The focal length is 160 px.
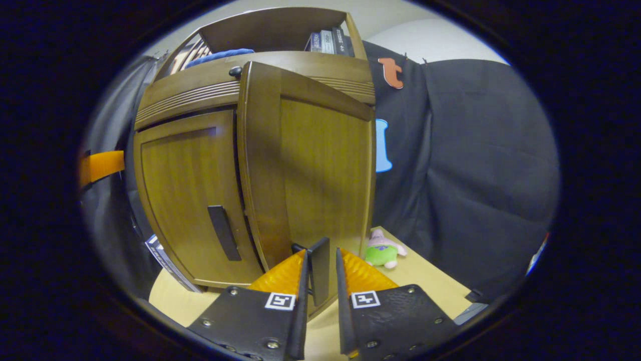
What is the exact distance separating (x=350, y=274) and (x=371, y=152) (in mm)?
285

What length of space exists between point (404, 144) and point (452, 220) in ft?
1.99

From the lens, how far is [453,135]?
0.68 metres

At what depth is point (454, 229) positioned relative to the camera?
689 mm

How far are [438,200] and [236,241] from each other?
42.22 inches

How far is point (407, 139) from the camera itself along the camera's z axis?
78.8 cm

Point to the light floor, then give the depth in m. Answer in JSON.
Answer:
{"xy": [426, 281], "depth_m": 0.374}

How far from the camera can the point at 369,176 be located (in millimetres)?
341

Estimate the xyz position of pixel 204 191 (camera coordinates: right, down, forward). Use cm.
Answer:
(-21.4, 1.4, 24.2)

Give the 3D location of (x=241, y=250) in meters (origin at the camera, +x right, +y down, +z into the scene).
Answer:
(-0.169, 0.161, 0.289)

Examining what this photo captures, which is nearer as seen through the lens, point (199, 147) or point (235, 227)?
point (199, 147)

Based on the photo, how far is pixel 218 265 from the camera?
0.28 m

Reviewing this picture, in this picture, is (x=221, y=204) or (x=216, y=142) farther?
(x=221, y=204)

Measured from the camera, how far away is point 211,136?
22.1cm

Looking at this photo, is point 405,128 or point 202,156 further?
point 405,128

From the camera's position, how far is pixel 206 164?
232 mm

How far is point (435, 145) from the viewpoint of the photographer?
31.95 inches

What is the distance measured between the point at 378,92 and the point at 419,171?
592 mm
